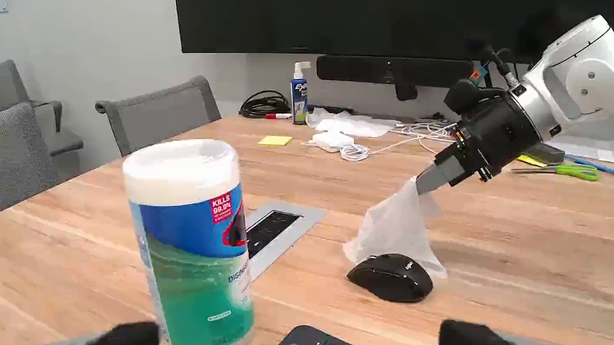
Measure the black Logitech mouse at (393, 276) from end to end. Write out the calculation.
True size ≈ 8.8 cm
Edge pixels: (364, 260), (426, 295)
Size in the image = √((426 − 364)² + (295 − 260)²) = 71 px
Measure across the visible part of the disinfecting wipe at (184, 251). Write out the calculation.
True size ≈ 9.9 cm
Edge pixels: (141, 259), (246, 240)
Size in the image = √((246 − 141)² + (259 − 240)²) = 107 px
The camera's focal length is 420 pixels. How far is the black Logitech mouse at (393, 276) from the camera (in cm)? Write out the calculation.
Distance = focal length × true size ÷ size in the image = 420 × 8.8 ÷ 71 = 52.1 cm
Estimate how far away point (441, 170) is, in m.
0.495
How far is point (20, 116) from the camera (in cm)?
94.9
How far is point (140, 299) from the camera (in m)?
0.534
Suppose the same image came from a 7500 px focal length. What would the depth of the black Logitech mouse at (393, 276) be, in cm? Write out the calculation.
Distance = focal length × true size ÷ size in the image = 7500 × 8.8 ÷ 71 = 929.6 cm
